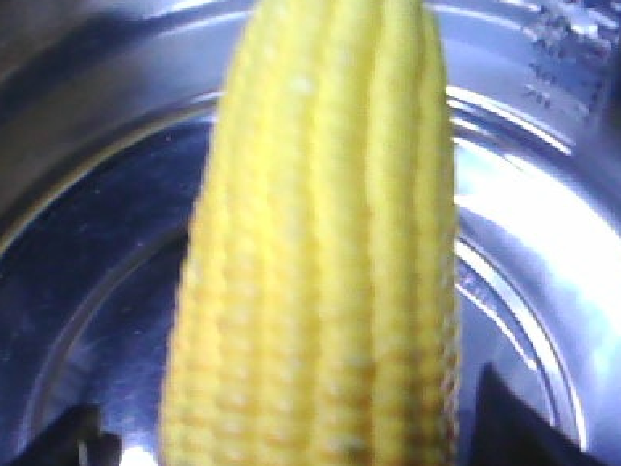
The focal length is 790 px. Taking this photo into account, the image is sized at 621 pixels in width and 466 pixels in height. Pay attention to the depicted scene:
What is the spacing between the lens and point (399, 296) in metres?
0.103

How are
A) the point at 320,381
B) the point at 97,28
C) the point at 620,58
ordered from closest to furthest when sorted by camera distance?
the point at 320,381, the point at 620,58, the point at 97,28

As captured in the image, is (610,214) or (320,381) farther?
(610,214)

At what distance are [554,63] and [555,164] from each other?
2.5 cm

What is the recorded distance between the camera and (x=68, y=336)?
0.199 meters

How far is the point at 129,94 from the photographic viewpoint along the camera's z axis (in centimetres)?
19.9

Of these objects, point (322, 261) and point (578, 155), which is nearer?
point (322, 261)

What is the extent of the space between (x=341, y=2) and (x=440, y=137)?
2.3 centimetres

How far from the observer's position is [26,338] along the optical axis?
0.195 meters

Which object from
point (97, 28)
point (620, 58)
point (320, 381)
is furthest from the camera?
point (97, 28)

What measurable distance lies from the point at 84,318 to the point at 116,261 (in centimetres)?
1.7

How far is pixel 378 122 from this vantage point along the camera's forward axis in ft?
0.349

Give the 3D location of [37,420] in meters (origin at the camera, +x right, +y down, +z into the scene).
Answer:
(-0.067, 0.046, 0.191)

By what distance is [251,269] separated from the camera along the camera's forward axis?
0.336 ft

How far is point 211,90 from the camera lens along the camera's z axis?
204mm

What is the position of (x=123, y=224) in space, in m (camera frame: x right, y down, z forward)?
(-0.049, -0.002, 0.207)

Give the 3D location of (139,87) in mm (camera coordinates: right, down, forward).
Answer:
(-43, -37, 199)

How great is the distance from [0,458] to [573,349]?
0.442 ft

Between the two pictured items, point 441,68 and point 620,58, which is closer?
point 441,68

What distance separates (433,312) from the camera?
4.17 inches

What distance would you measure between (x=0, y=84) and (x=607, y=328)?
0.479ft

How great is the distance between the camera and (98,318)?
20.2 cm

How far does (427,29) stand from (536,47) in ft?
0.215
